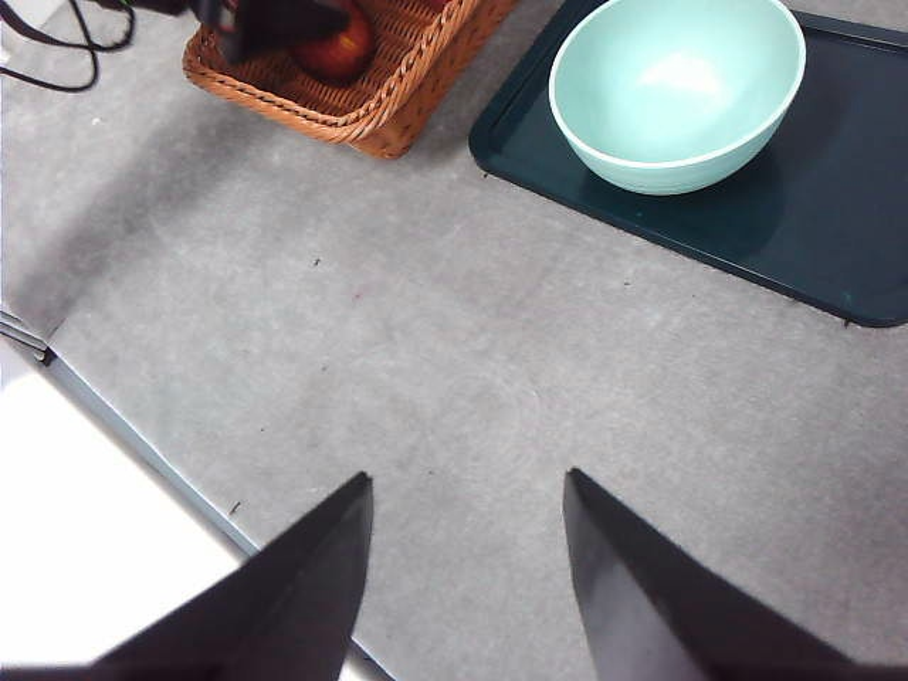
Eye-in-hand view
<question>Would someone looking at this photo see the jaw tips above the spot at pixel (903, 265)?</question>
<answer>No.</answer>
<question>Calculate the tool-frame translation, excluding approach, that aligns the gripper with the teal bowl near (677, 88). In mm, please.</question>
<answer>Right 121 millimeters, up 72 millimeters.</answer>
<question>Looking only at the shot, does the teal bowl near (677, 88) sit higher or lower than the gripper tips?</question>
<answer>Higher.</answer>
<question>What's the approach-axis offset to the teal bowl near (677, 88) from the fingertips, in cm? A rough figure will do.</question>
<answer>29 centimeters.</answer>
